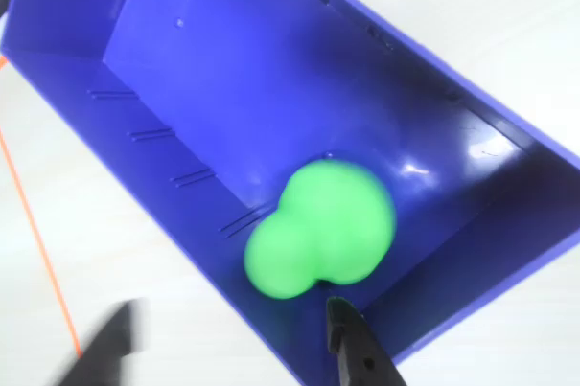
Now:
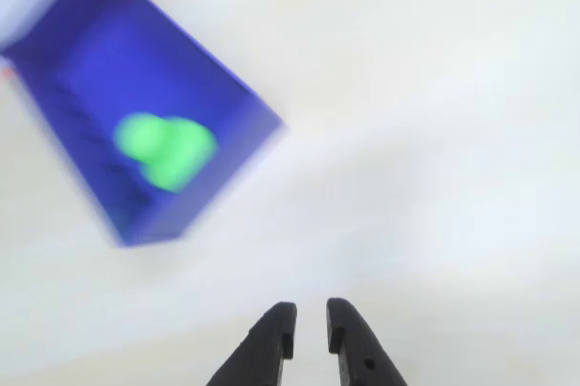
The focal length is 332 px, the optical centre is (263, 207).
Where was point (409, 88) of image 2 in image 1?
out of view
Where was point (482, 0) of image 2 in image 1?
out of view
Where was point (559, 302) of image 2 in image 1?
out of view
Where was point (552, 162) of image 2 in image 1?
out of view
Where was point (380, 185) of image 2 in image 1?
out of view
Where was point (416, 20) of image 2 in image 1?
out of view
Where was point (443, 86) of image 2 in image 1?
out of view
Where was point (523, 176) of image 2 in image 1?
out of view
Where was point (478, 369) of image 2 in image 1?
out of view
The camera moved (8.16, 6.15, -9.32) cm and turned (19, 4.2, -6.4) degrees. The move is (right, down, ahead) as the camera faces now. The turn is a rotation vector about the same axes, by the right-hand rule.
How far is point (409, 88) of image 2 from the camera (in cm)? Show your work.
In image 1: out of view, so can't triangulate
Depth ≈ 26.0 cm
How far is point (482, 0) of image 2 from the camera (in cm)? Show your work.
In image 1: out of view, so can't triangulate
Depth ≈ 26.1 cm
